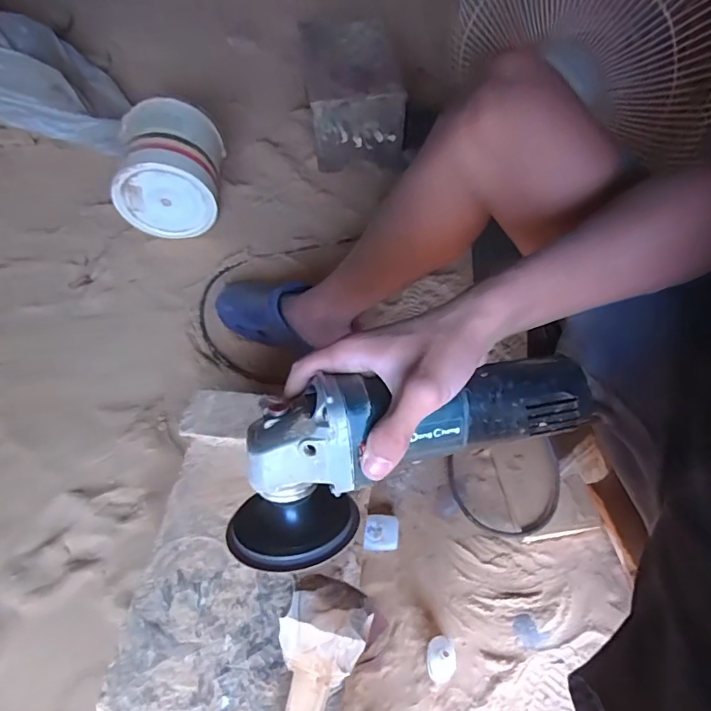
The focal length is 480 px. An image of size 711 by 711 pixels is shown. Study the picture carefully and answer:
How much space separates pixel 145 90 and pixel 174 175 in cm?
69.0

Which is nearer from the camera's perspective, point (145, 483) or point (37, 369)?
point (145, 483)

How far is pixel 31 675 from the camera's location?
56.1 cm

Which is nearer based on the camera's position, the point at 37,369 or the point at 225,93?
the point at 37,369

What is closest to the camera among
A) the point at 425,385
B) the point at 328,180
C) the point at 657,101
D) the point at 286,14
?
the point at 425,385

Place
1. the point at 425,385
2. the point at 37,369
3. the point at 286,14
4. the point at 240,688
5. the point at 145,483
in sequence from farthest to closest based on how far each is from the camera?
1. the point at 286,14
2. the point at 37,369
3. the point at 145,483
4. the point at 240,688
5. the point at 425,385

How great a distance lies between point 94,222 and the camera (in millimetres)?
1000

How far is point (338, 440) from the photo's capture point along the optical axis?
0.30 meters

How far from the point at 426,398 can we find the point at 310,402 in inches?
3.45

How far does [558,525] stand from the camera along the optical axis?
0.63 meters

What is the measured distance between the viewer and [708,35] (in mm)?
485

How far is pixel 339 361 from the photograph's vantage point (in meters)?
0.34

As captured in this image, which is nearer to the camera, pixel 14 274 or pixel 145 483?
pixel 145 483

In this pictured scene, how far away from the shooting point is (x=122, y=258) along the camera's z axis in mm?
935

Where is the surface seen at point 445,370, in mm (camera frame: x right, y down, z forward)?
(57, 9, 300)

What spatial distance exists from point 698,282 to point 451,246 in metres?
0.26

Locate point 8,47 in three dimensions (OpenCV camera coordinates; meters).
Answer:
(-0.661, -0.587, 0.978)

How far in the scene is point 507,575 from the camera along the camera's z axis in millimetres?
608

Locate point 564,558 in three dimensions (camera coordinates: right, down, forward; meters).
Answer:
(0.277, 0.269, 0.619)

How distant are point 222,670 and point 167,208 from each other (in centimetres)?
78.2

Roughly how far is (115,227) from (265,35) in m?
0.77

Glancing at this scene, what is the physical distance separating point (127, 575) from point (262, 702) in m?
0.30

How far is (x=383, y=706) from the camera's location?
537 mm
